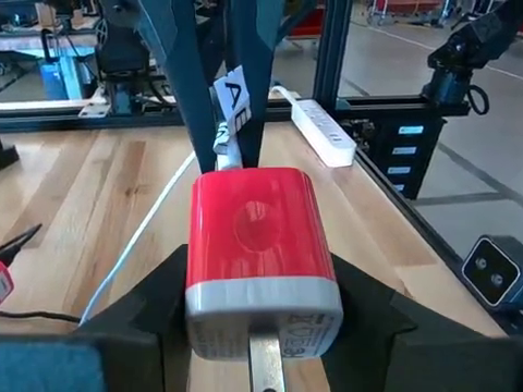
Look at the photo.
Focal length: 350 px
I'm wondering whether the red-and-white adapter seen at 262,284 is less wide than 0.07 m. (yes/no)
Yes
